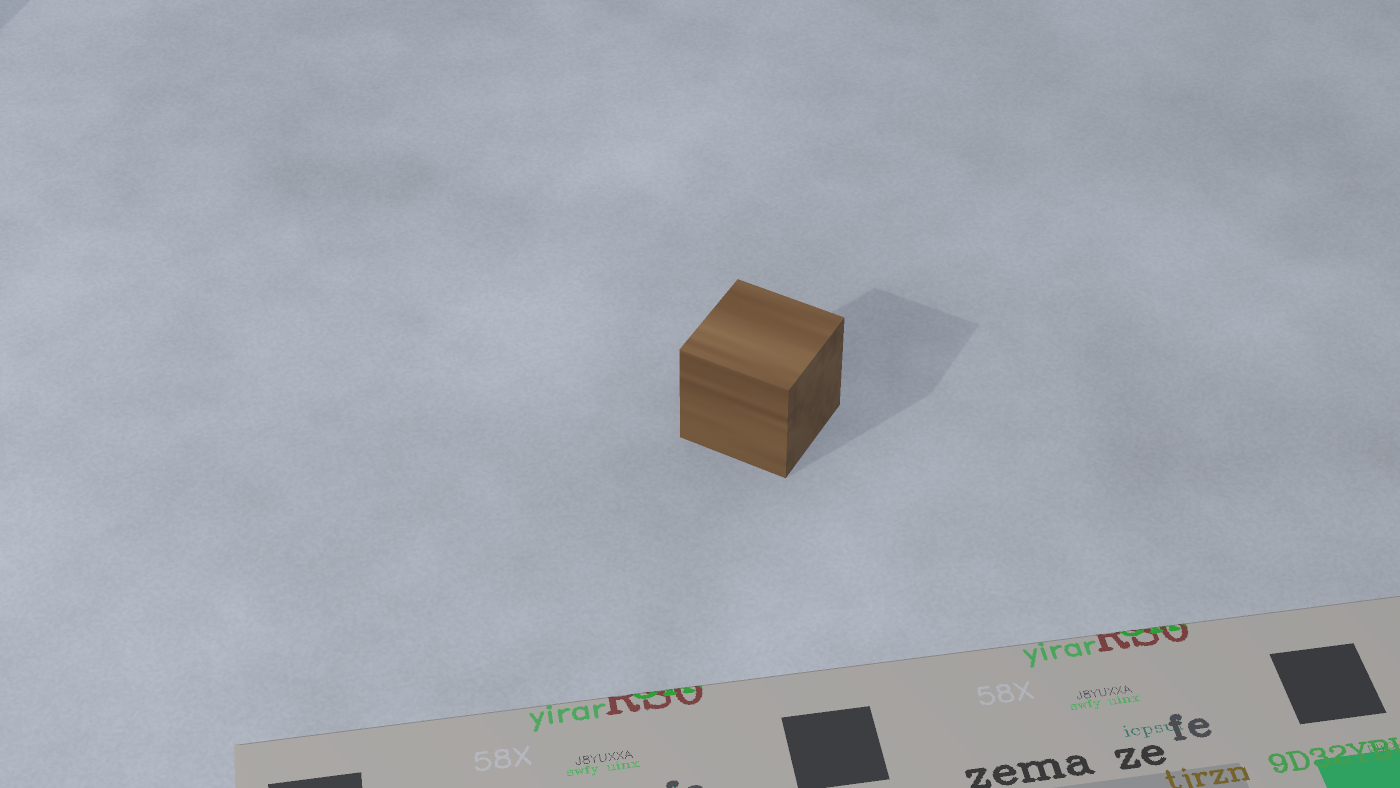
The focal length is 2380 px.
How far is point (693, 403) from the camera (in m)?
0.43
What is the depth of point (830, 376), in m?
0.44
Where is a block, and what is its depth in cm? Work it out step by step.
Position in the image: (760, 377)
Edge pixels: (729, 455), (789, 298)
Apparent size = √((789 - 729)² + (455 - 298)²) = 168 px
Actual size ≈ 3.1 cm
Distance from the camera = focal length × actual size / apparent size = 2380 × 3.1 / 168 = 43.9 cm
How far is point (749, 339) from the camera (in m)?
0.43
